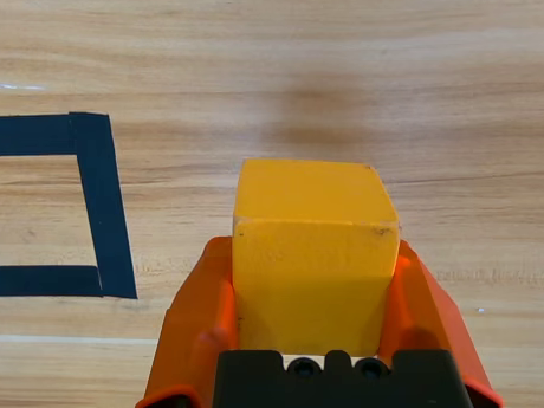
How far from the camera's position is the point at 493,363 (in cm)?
25.3

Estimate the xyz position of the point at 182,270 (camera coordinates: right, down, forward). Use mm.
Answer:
(-48, 36, 250)

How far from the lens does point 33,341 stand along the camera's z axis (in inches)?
10.88

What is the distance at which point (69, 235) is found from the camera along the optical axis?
0.816 ft

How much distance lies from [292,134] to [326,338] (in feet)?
0.39

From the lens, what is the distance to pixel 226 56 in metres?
0.21

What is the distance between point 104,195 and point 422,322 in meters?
0.18

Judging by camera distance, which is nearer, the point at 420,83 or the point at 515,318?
the point at 420,83

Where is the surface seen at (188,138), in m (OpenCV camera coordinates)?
(-0.040, -0.031, 0.224)

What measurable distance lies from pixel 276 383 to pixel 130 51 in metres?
0.18

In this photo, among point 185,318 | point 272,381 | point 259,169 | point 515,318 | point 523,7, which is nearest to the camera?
point 272,381

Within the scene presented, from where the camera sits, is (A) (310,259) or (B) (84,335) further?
(B) (84,335)

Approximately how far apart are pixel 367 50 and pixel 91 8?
0.12 metres

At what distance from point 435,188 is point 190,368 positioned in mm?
166

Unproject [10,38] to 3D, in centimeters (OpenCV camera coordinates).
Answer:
(-11.9, -7.5, 21.6)

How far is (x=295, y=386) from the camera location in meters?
0.07

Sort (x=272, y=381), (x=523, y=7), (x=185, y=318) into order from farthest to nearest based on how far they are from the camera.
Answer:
1. (x=523, y=7)
2. (x=185, y=318)
3. (x=272, y=381)

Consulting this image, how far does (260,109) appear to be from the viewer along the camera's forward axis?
0.709 feet

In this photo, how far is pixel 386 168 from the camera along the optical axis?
0.723ft

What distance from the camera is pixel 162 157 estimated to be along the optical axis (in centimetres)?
22.9

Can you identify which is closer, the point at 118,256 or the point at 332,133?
the point at 332,133

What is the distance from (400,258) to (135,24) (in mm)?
158

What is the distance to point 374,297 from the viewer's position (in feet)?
0.39
